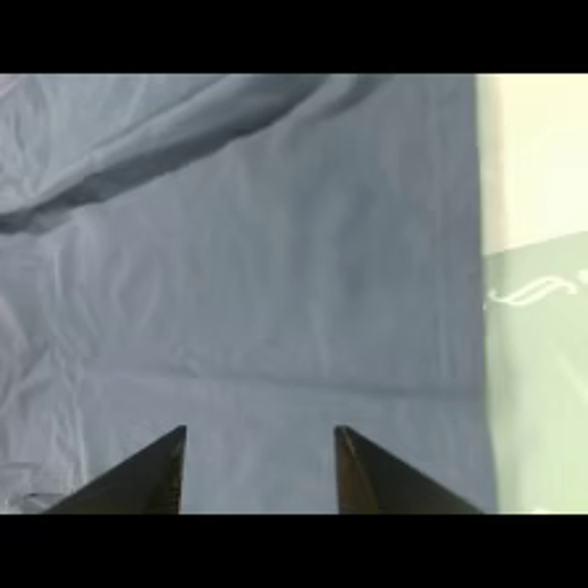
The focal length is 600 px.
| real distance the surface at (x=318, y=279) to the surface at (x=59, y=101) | 27 centimeters. |
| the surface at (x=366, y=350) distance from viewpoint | 30 centimeters. |
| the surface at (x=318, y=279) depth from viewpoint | 31 centimeters. |
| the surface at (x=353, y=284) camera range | 30 centimeters. |
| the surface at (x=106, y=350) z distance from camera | 44 centimeters. |
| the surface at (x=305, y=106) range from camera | 31 centimeters. |
